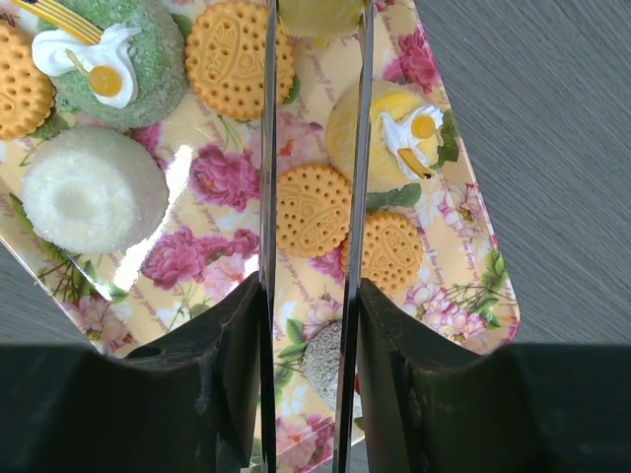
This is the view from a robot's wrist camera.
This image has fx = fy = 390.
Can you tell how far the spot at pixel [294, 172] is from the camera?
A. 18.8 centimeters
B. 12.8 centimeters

A

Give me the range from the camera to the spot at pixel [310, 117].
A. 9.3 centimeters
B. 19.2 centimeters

B

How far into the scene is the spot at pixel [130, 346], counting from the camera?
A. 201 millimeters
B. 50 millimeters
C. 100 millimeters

A

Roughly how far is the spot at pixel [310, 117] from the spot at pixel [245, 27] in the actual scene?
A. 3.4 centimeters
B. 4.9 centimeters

B

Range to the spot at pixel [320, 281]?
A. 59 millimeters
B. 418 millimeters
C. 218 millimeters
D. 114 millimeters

C

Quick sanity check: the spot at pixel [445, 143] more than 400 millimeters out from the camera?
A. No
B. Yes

A

